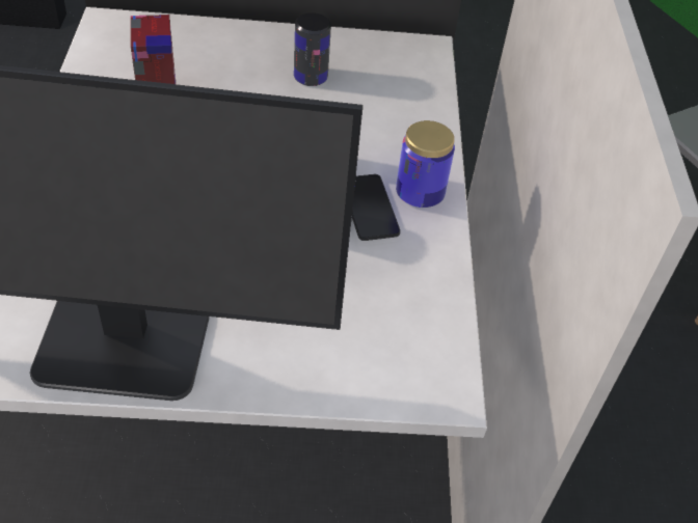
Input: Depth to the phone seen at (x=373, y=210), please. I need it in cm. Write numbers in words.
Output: One hundred forty-three centimetres
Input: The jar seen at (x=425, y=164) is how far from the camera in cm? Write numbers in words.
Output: One hundred thirty-eight centimetres
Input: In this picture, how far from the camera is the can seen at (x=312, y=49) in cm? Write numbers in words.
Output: One hundred fifty-nine centimetres
